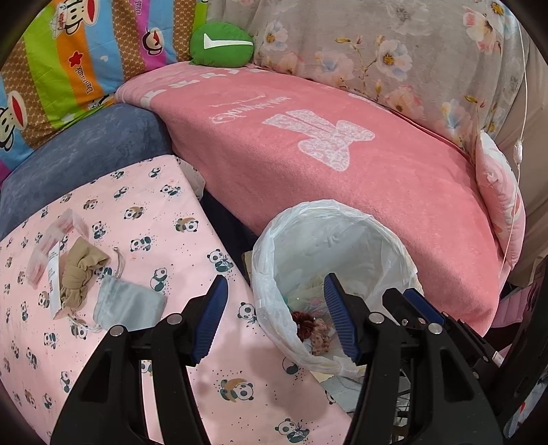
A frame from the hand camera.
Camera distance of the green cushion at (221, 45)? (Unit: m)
0.776 meters
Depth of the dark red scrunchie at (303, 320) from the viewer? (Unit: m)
0.369 meters
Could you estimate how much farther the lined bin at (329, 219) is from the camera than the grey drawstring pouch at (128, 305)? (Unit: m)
0.147 meters
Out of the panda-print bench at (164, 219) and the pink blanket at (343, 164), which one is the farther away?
the pink blanket
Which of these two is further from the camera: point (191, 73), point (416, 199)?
point (191, 73)
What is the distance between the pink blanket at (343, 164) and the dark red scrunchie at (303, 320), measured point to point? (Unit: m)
0.305 meters
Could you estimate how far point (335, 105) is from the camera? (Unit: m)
0.603 meters
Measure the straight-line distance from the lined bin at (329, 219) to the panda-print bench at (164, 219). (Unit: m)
0.262 meters
